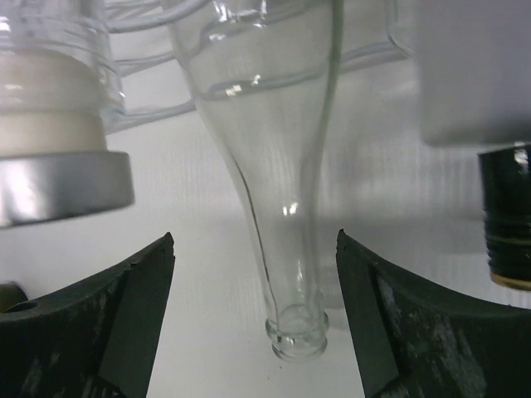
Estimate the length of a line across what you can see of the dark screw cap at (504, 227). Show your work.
True size ≈ 4.5 cm
Edges: (504, 148), (504, 286)
Size in the image = 286 - 148 = 138 px
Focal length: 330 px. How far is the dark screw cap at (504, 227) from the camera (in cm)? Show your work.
Depth = focal length × true size / size in the image = 330 × 4.5 / 138 = 10.8 cm
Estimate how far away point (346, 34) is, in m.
0.175
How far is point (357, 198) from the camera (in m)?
0.181
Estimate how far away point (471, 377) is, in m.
0.056
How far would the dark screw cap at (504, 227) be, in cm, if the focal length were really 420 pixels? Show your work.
Depth = focal length × true size / size in the image = 420 × 4.5 / 138 = 13.7 cm
